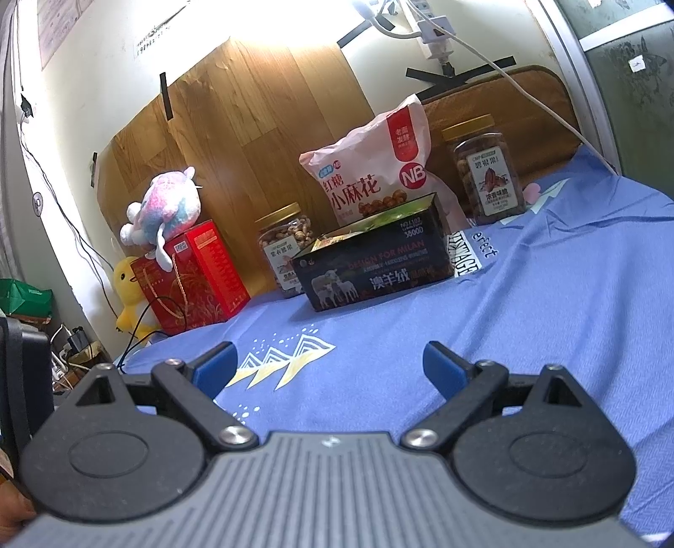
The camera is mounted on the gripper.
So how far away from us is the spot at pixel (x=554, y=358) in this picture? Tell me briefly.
16.8 centimeters from the camera.

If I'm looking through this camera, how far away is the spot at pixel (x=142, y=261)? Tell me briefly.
Approximately 60.8 centimeters.

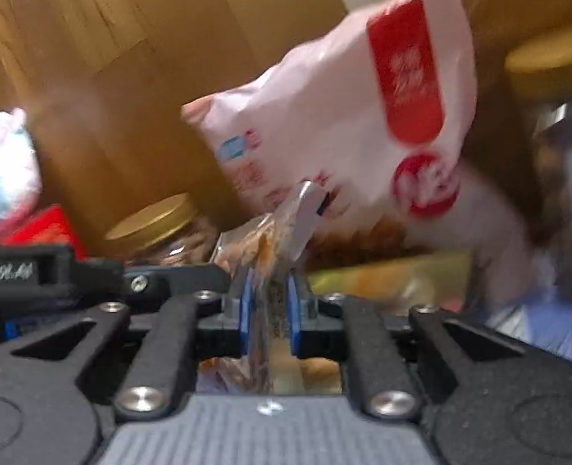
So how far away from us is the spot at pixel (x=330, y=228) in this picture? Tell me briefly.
30.3 centimeters from the camera.

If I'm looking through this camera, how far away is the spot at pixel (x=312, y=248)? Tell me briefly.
Approximately 32.2 centimeters.

